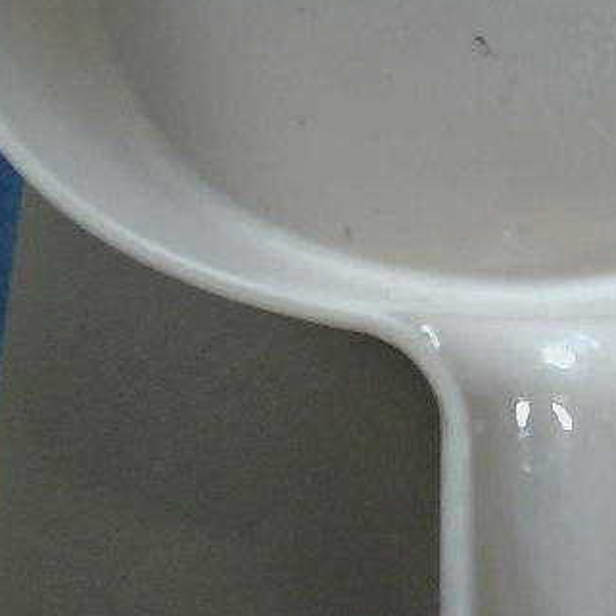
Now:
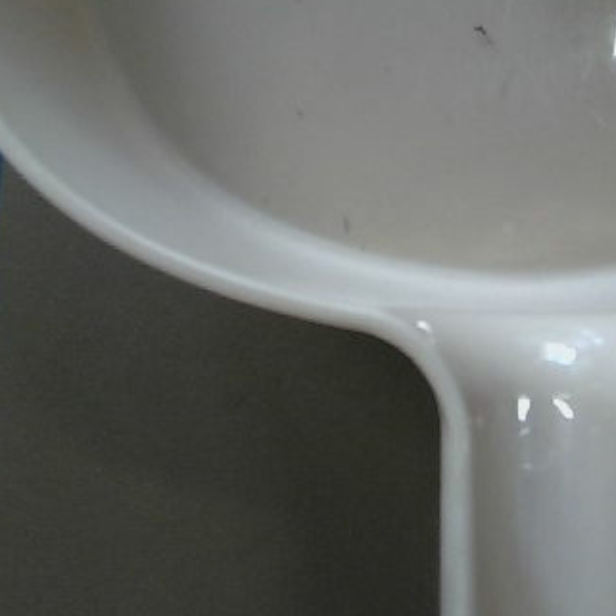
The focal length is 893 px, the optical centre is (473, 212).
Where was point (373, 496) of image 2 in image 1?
[369, 471]
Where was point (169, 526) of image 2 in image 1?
[180, 500]
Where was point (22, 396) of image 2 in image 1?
[42, 379]
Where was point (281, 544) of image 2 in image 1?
[283, 516]
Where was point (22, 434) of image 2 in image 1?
[42, 414]
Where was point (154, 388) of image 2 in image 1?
[167, 371]
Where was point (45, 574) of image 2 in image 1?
[62, 545]
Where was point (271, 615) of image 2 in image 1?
[274, 582]
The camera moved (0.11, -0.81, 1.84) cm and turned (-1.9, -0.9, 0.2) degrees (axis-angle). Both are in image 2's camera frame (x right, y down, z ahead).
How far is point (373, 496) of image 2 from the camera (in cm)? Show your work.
Same point in image 1: (369, 471)
Lens distortion: small
Without the rotation = (369, 471) rotated by (1.9, 0.9, -0.2) degrees = (385, 439)
Shift in y = 439 − 496 = -57 px
Pixels from centre = 439 − 212 = 227 px
Depth = (focal length × move down − pixels from centre × move ahead) ÷ shift = (893 × (-0.81) − 227 × 1.84) ÷ (-57) = (-723.33 − 417.68) ÷ (-57) = -1141.01 ÷ (-57) = 20.0 cm
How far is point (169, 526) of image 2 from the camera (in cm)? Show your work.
Same point in image 1: (180, 500)
Lens distortion: small
Without the rotation = (180, 500) rotated by (1.9, 0.9, -0.2) degrees = (199, 467)
Shift in y = 467 − 526 = -59 px
Pixels from centre = 467 − 212 = 255 px
Depth = (focal length × move down − pixels from centre × move ahead) ÷ shift = (893 × (-0.81) − 255 × 1.84) ÷ (-59) = (-723.33 − 469.2) ÷ (-59) = -1192.53 ÷ (-59) = 20.2 cm
